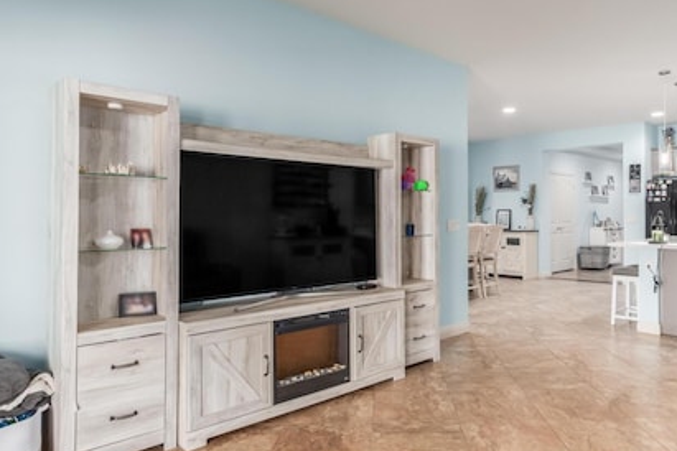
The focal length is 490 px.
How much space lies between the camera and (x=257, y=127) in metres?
3.42

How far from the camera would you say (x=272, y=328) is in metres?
2.99

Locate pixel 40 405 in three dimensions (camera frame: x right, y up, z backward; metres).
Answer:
(-1.28, -0.79, -2.37)

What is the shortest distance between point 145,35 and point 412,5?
1.78 metres

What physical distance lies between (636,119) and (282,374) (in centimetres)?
721

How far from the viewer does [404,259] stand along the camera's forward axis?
416 centimetres

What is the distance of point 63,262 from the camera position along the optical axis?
2479 mm

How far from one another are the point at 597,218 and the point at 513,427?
9.26m

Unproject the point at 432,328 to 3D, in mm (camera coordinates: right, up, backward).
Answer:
(785, -841, -3964)

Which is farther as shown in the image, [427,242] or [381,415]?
[427,242]

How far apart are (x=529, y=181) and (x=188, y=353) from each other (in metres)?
7.98

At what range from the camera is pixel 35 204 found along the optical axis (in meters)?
2.72

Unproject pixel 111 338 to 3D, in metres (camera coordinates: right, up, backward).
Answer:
(-1.07, -0.54, -2.56)

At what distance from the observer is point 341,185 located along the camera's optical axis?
350 centimetres

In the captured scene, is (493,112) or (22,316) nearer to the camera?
(22,316)

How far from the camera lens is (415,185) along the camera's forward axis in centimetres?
394

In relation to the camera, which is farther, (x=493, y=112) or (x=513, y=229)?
(x=513, y=229)

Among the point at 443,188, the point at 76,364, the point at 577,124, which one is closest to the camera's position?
the point at 76,364

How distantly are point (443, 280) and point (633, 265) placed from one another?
232cm

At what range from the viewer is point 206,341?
108 inches

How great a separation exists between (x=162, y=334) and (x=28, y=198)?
3.12 ft

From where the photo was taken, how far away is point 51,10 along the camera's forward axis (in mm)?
2750

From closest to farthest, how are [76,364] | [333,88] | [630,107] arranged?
[76,364] → [333,88] → [630,107]
